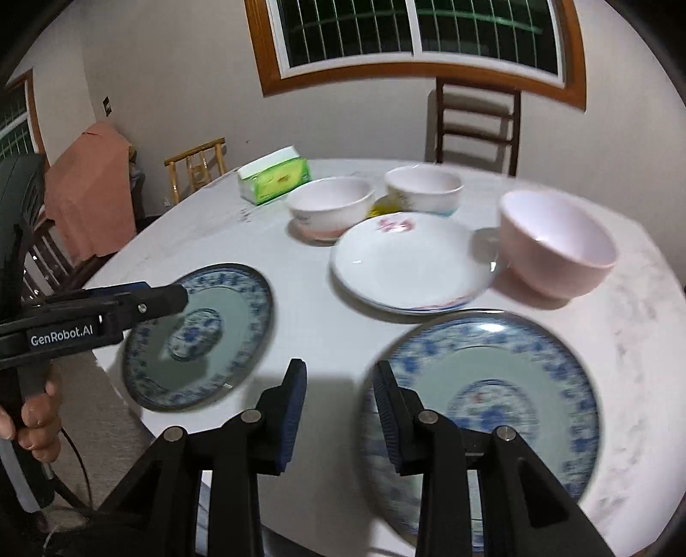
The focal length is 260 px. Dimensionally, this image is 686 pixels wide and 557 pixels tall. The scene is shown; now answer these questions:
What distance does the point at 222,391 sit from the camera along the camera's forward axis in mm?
194

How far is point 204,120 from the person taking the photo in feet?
3.976

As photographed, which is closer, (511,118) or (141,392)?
(141,392)

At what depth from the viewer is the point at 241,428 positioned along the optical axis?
0.069m

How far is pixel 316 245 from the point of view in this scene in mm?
350

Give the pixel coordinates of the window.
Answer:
(420, 34)

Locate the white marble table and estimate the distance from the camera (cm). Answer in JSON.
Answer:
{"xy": [299, 325], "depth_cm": 25.2}

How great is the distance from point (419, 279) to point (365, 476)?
8.10 inches

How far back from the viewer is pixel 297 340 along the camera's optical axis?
0.787 feet

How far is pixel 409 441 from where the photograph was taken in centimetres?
6.9

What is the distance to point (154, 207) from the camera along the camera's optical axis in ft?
6.430

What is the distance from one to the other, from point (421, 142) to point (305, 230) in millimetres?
977

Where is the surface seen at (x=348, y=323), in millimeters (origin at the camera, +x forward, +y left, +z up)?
(246, -9, -26)

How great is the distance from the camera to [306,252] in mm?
339

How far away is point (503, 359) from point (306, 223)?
257mm

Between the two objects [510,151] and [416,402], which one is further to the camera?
[510,151]

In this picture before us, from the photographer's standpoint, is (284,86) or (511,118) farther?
(284,86)

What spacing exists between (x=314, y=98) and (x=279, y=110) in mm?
210

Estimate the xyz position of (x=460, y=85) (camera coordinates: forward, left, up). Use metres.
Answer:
(0.680, -0.465, 0.803)
